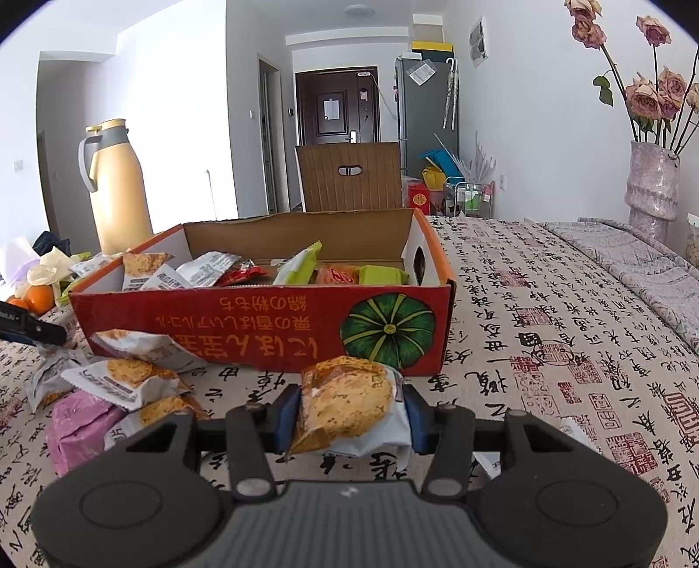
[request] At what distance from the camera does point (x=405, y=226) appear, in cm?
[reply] ~38.7 centimeters
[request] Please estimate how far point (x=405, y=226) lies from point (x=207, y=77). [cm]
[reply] ~286.6 centimeters
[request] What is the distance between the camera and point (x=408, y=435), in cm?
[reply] ~11.6 centimeters
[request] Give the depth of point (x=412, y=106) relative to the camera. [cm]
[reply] ~250.7 centimeters
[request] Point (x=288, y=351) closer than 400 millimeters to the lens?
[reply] yes
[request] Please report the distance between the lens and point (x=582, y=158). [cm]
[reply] ~82.5 centimeters
